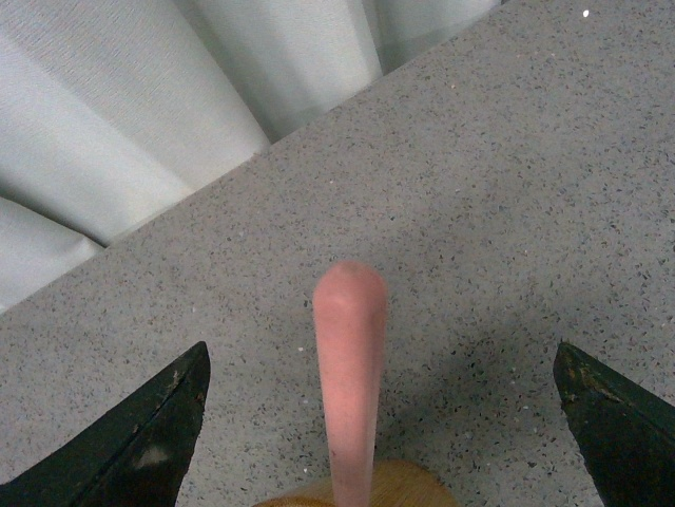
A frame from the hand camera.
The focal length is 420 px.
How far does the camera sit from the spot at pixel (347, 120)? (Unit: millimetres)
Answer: 319 millimetres
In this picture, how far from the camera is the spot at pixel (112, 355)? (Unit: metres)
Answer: 0.308 metres
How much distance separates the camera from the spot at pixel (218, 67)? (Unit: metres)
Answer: 0.288 metres
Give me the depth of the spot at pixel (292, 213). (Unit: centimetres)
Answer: 30.4 centimetres
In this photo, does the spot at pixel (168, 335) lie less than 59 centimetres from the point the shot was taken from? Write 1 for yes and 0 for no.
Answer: 1
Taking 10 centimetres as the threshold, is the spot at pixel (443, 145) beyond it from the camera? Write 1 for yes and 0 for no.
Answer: 1
